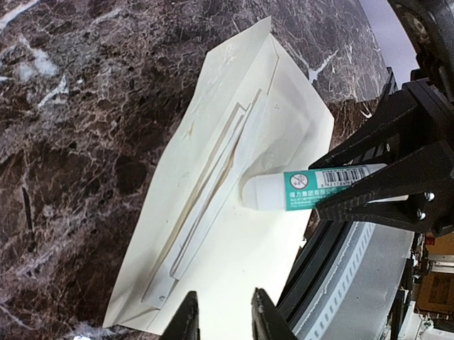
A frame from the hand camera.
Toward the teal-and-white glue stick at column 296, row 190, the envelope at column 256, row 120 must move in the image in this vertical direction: down.
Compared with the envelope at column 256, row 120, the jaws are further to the left in the image.
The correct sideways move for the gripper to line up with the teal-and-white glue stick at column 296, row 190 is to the right.
